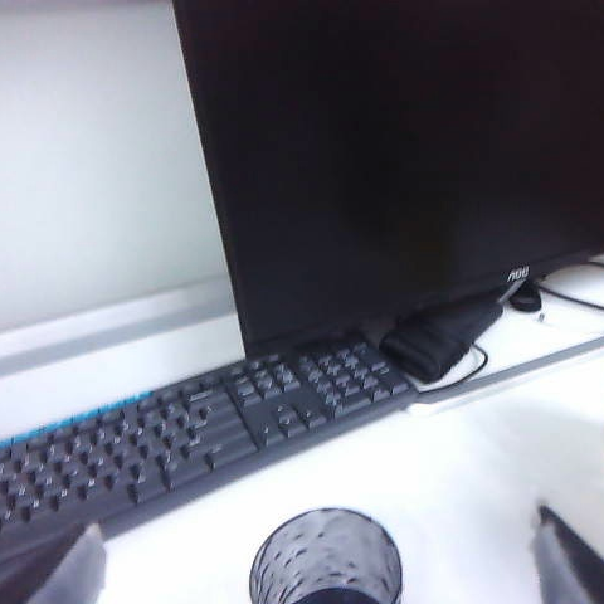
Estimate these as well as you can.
* **axial distance tip to the cup @ (327, 556):** 16.3 centimetres
* **the black keyboard @ (171, 434) distance (gripper tips):** 42.6 centimetres
